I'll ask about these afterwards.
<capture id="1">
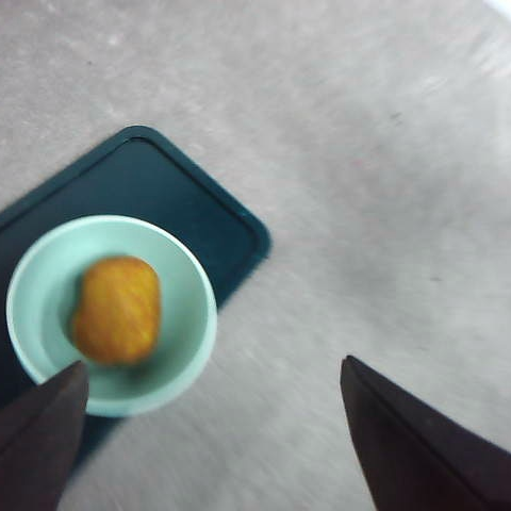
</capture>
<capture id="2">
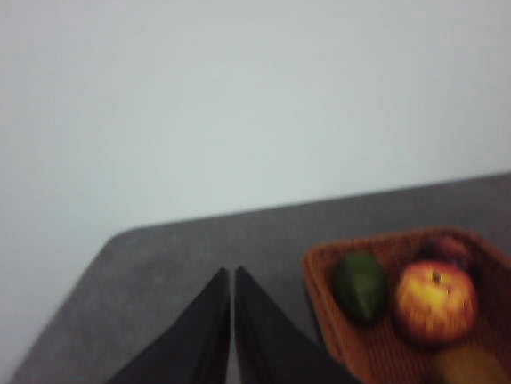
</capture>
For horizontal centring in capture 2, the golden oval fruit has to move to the left.
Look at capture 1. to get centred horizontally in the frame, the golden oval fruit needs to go right.
